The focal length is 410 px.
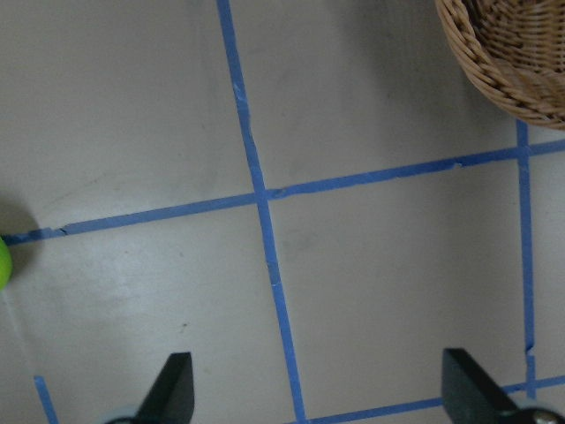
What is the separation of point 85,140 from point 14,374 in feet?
0.800

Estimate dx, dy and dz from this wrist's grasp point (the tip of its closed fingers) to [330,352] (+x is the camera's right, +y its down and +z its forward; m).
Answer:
(0.034, 0.079, 0.242)

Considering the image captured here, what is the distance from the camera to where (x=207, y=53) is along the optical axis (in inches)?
13.27

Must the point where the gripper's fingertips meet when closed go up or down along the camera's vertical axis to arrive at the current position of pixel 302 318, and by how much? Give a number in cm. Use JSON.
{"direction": "down", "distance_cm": 4.4}

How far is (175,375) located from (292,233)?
252mm

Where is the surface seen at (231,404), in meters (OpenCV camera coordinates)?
(-0.053, 0.193, 0.412)

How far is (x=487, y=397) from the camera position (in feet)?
0.368

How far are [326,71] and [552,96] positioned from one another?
0.172m

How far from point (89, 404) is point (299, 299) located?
0.236 metres

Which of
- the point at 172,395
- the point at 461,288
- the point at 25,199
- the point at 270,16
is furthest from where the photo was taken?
the point at 461,288

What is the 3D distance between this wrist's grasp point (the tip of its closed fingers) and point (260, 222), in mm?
218

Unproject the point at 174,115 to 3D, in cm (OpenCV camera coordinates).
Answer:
(-9.3, -8.2, 34.7)

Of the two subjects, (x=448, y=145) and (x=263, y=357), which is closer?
(x=448, y=145)

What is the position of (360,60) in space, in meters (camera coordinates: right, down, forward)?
(0.063, -0.126, 0.342)

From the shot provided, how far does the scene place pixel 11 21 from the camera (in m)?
0.327

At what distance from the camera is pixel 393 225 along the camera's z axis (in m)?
0.375

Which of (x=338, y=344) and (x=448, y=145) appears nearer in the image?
(x=448, y=145)

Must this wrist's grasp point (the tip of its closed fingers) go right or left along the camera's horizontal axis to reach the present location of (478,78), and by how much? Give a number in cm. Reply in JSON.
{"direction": "right", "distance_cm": 12.3}

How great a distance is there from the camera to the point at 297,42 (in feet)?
1.106

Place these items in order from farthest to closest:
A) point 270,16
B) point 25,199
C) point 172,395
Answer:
point 25,199 > point 270,16 > point 172,395

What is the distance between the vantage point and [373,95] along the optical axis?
34.9cm

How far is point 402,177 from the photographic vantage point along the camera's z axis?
365 millimetres

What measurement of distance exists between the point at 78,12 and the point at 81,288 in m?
0.237

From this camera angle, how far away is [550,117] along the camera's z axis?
29.2 centimetres

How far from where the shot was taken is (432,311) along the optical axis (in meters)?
0.396

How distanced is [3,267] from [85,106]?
15.4 centimetres
